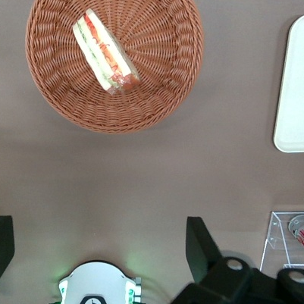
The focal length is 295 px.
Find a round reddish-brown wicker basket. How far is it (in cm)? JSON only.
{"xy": [160, 86], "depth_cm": 54.5}
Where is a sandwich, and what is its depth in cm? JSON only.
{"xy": [106, 51], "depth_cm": 44.5}
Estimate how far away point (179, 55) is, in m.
0.520
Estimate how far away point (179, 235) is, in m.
0.681
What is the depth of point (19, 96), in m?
0.570
